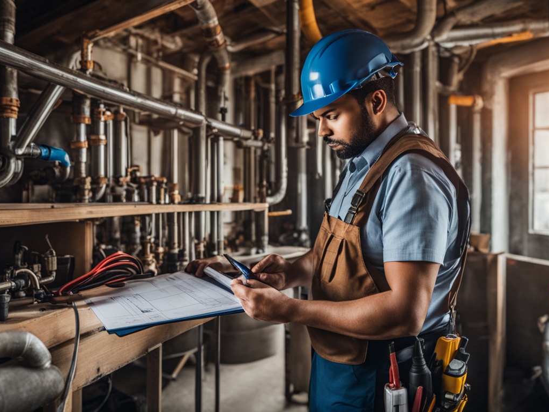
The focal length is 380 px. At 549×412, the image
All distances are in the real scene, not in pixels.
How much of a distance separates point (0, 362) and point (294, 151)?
9.27 ft

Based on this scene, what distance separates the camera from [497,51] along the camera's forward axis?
11.2 feet

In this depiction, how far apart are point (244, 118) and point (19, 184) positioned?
2.17 metres

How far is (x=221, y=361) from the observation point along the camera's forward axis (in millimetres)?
2691

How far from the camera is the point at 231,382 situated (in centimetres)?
245

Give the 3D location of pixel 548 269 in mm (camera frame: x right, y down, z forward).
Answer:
(2057, 478, 2918)

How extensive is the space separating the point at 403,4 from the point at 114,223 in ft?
7.72

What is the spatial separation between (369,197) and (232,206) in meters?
1.33

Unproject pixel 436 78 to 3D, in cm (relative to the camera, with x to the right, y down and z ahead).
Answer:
(126, -100, 299)

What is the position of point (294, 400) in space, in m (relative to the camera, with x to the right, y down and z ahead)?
(0.12, 1.17, 2.28)

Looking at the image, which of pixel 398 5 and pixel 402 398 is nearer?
pixel 402 398

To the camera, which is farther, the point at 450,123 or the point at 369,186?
the point at 450,123

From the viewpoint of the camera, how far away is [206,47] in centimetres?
298

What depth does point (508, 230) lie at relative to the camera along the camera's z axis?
146 inches

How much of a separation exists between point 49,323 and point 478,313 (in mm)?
2714

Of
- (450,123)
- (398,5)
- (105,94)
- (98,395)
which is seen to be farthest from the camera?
(450,123)

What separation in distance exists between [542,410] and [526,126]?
7.70ft

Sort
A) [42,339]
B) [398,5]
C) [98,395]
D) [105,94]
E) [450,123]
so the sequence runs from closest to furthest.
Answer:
[42,339] < [105,94] < [98,395] < [398,5] < [450,123]

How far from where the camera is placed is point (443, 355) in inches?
34.6

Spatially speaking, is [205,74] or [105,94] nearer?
[105,94]

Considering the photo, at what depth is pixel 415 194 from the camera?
73 centimetres

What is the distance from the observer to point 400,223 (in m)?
0.73

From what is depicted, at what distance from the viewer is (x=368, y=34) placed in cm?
90
